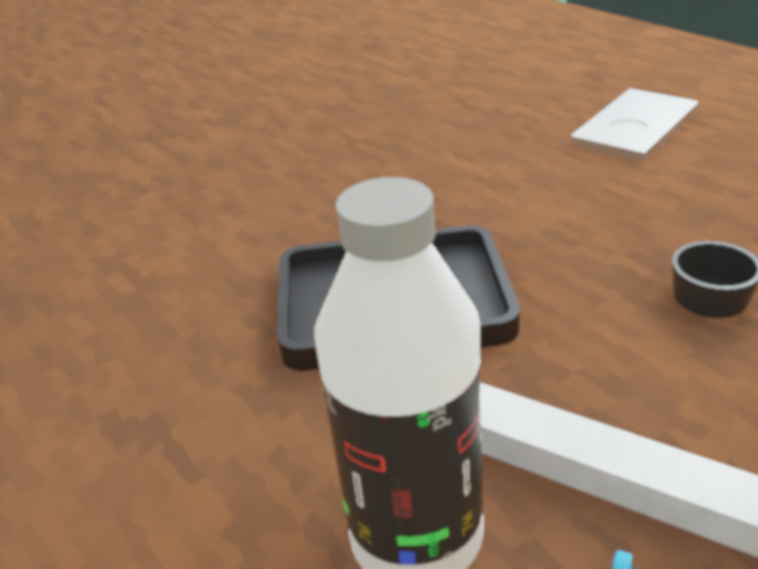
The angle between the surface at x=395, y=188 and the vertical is 90 degrees.
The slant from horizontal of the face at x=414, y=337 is 64 degrees.
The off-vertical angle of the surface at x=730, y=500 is 90 degrees.
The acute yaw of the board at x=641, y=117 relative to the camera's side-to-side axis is 51 degrees.
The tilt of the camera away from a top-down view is 55 degrees.
